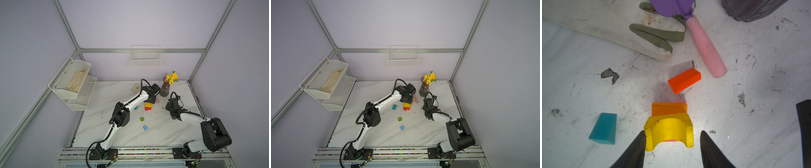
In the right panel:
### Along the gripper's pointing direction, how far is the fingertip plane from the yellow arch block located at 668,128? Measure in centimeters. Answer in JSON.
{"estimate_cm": 2.5}

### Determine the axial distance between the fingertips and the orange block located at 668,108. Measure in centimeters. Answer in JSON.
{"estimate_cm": 5.8}

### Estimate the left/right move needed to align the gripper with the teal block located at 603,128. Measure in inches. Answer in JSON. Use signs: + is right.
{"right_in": -4.7}

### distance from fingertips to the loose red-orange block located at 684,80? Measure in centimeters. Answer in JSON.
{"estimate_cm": 8.1}

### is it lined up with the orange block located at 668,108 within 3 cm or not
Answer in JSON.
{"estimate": true}

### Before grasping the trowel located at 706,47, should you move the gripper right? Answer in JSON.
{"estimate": true}

